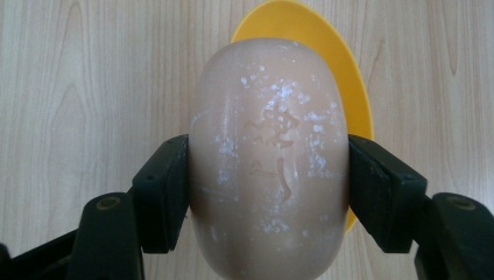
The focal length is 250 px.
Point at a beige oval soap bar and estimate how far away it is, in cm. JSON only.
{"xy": [268, 140], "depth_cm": 7.6}
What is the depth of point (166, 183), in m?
0.068
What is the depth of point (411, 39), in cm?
19.7
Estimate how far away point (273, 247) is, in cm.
7.4
